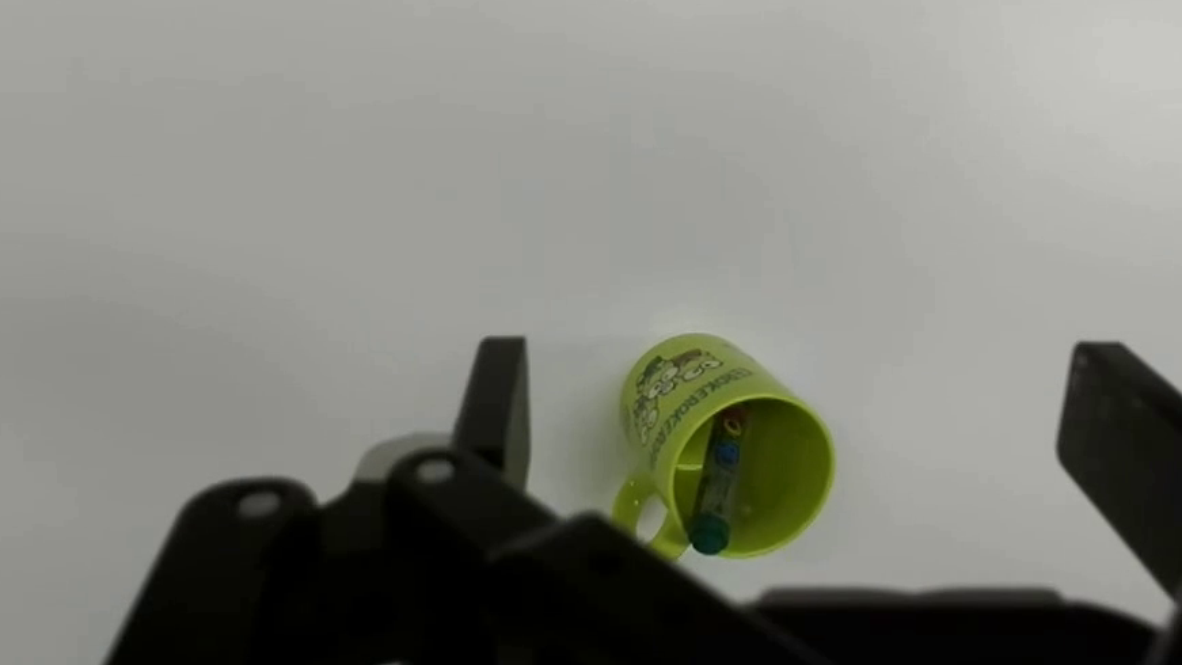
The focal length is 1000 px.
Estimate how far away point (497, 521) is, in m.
0.106
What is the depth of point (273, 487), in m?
0.111
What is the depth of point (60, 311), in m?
0.472
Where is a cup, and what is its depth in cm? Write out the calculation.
Pixel: (696, 379)
Edge pixels: (627, 441), (834, 456)
Apparent size = √((834 − 627)² + (456 − 441)²) = 208 px
Actual size ≈ 10.5 cm
Distance = focal length × actual size ÷ apparent size = 1000 × 10.5 ÷ 208 = 50.5 cm
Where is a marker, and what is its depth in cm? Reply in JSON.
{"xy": [709, 528], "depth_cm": 45.6}
